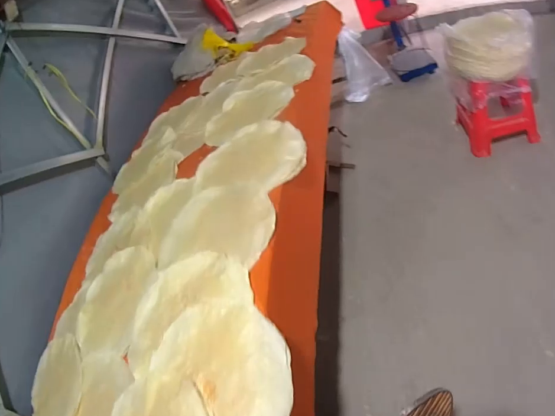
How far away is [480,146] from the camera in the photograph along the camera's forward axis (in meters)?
1.559

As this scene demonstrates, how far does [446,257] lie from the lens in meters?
1.283

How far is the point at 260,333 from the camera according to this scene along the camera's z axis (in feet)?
2.196

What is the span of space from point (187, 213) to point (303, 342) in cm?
49.3

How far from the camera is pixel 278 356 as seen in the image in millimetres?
633

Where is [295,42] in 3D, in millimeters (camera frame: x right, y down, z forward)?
(46, -798, 1636)

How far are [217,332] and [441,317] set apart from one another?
0.826 m

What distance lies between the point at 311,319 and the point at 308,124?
0.601 meters

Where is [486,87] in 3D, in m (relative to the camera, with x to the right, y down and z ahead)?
(0.869, -0.557, 1.337)

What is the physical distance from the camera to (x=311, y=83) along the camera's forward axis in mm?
1293

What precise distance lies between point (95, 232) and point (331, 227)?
110.8 centimetres

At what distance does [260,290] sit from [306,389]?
0.254 metres

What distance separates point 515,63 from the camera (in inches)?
46.82

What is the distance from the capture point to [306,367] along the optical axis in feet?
2.558

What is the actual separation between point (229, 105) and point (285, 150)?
0.498m

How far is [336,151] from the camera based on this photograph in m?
2.160

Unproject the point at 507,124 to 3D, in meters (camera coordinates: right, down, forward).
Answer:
(1.072, -0.439, 1.462)

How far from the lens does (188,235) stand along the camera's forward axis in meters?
0.967
